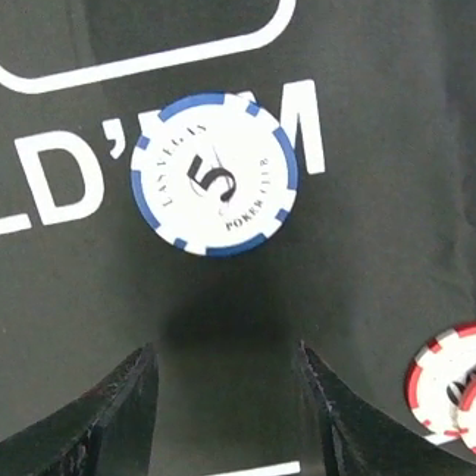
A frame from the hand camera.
I'm wondering whether the white striped poker chip at x=216, y=174 is less wide than 60 mm. True or false?
true
The white striped poker chip at x=216, y=174 is how far from the camera in millimetres?
140
